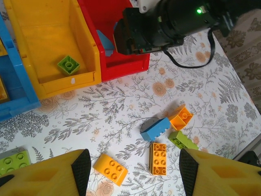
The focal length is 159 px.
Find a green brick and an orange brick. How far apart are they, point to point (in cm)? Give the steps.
Green brick: at (68, 64), depth ≈ 32.2 cm
Orange brick: at (110, 169), depth ≈ 28.9 cm
Gap across the image ≈ 21.8 cm
Depth gap = 32.2 - 28.9 = 3.3 cm
Distance = √(gap across the image² + depth gap²) = √(21.8² + 3.3²) = 22.0 cm
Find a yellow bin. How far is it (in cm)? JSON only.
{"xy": [44, 36], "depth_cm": 33.7}
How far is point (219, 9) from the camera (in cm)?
16.2
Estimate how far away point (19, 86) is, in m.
0.29
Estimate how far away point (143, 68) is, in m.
0.37
